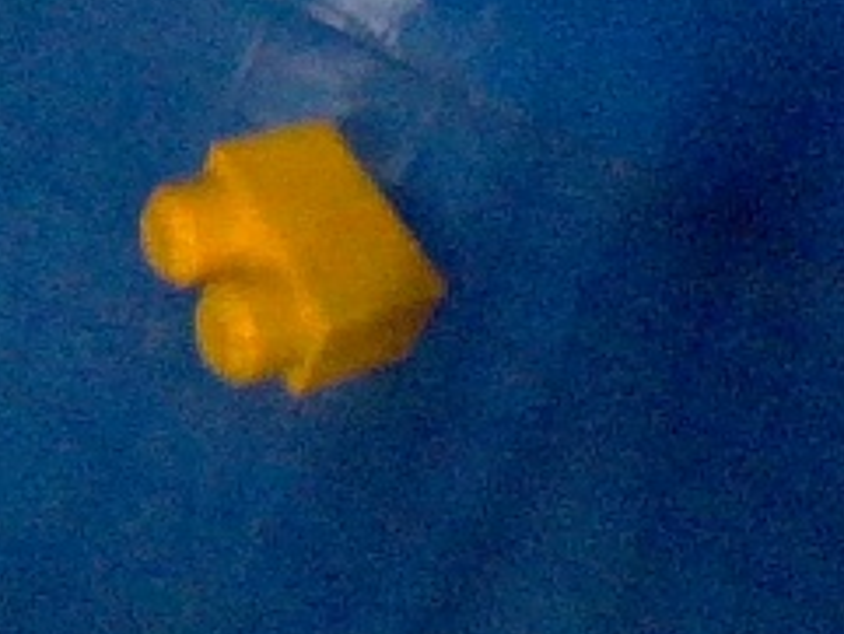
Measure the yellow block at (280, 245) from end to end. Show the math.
Real span: about 7.0 cm
Opposite edges: (221, 142), (355, 376)
Span in the image = sqrt((355 - 221)^2 + (376 - 142)^2) = 270 px
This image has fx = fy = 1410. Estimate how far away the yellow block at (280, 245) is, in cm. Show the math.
Distance = focal length * real span / span in the image = 1410 * 7.0 / 270 = 36.6 cm
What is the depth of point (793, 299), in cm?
42.5
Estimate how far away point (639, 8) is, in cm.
41.9
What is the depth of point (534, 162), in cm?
44.0
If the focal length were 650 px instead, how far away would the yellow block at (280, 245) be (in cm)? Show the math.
Distance = focal length * real span / span in the image = 650 * 7.0 / 270 = 16.9 cm
